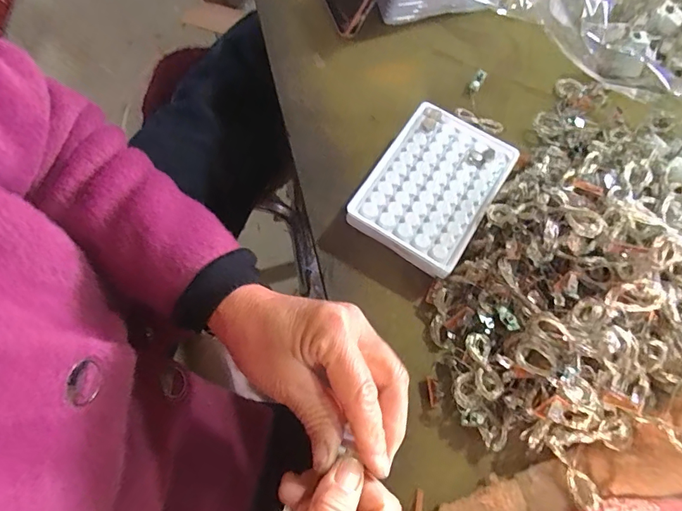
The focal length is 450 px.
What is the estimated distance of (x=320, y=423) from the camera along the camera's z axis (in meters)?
0.264

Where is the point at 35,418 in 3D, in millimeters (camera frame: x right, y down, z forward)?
(-162, 86, 239)

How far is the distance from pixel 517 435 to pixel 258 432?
10.02 inches

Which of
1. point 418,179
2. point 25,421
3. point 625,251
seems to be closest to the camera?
point 25,421

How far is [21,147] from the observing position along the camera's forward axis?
0.287m

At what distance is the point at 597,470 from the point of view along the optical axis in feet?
1.008

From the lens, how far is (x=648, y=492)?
0.934ft

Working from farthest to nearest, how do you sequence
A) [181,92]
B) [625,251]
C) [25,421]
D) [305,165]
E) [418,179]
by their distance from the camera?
1. [181,92]
2. [305,165]
3. [418,179]
4. [625,251]
5. [25,421]

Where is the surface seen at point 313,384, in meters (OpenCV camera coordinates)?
(-0.016, 0.077, 0.268)

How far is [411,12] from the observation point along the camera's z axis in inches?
18.45

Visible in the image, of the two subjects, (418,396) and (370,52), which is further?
(370,52)

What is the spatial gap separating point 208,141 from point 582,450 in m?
0.486

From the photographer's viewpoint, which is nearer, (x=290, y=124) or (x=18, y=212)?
(x=18, y=212)

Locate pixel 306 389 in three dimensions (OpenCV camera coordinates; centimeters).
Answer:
(-2.1, 7.9, 26.7)

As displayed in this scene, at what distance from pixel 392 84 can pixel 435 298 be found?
21.8cm

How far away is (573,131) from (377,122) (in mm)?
179

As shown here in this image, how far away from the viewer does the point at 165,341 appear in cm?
41.7

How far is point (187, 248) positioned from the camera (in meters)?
0.306

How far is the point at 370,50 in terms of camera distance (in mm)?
456

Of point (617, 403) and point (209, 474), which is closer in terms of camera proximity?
point (617, 403)

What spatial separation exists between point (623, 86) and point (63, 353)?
493 mm

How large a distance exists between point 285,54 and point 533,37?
252 millimetres

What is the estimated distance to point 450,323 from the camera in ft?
1.137
